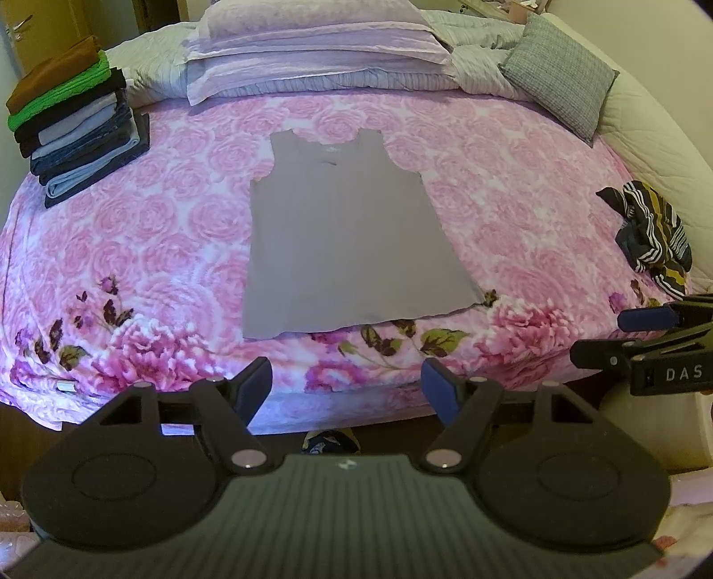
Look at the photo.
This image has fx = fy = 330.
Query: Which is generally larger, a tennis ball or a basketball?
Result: A basketball is generally larger than a tennis ball.
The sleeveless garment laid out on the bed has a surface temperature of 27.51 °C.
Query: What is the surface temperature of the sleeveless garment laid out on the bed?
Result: 27.51 °C
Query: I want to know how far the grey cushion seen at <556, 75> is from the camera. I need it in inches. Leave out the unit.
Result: 30.3
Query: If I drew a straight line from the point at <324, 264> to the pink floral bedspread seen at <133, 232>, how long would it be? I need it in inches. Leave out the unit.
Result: 15.1
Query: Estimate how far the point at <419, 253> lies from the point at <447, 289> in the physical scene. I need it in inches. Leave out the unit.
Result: 3.2
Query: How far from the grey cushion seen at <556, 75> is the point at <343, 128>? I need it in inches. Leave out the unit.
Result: 30.1
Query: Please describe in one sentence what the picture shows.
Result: A grey sleeveless garment lies spread out on a bed with a pink floral cover, with a stack of folded clothes, pillows and a crumpled striped cloth around it and black robotic grippers in the foreground.
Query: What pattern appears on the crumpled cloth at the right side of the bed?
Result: Stripes
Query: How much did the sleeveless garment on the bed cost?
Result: The photo cannot show that.
